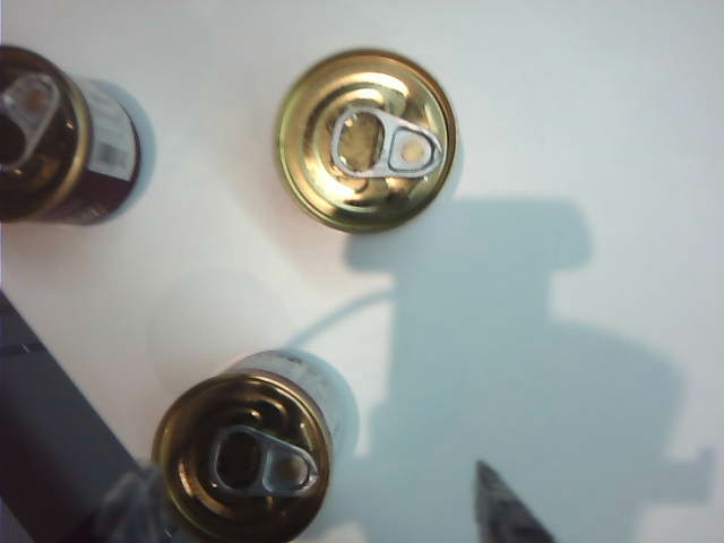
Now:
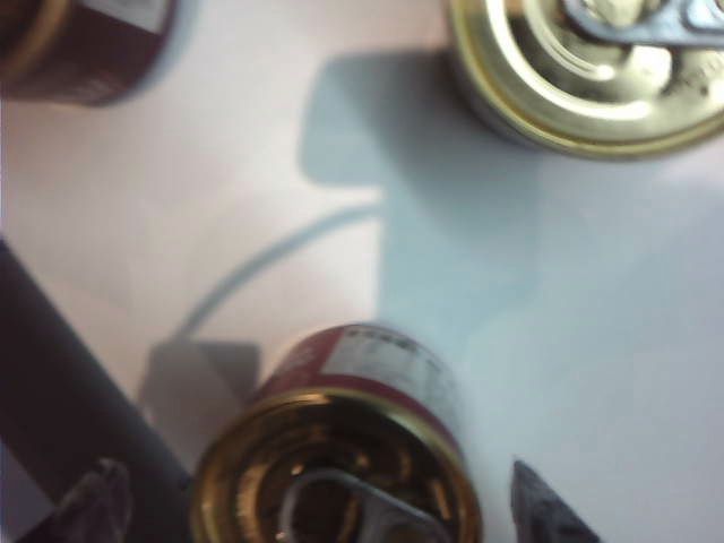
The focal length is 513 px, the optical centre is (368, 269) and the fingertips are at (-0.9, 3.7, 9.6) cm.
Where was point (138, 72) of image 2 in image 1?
[117, 204]
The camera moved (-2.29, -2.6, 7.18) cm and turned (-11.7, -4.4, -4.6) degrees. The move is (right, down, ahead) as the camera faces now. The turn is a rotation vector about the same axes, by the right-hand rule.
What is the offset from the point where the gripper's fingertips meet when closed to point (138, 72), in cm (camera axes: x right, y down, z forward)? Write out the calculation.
Same point in image 1: (117, 204)
Lens distortion: small
Without the rotation = (117, 204) rotated by (11.7, 4.4, 4.6) degrees = (163, 78)
Parallax in x = 163 − 138 = 25 px
Pixels from centre = 163 − 368 = -205 px
Depth = (focal length × move right − pixels from centre × move ahead) ÷ parallax = (513 × (-2.29) − (-205) × 7.18) ÷ 25 = (-1174.77 − (-1471.9)) ÷ 25 = 297.13 ÷ 25 = 11.9 cm
Right of the camera = (x − centre x) × depth ÷ focal length = (138 − 368) × 11.9 ÷ 513 = -5.3 cm
Down from the camera = (y − centre y) × depth ÷ focal length = (72 − 269) × 11.9 ÷ 513 = -4.6 cm
From the fingertips = (right, down, depth) − fingertips = (-5.3, -4.6, 11.9) − (-0.9, 3.7, 9.6) = (-4.4, -8.3, 2.3) cm
Is that point where the fingertips would close? no
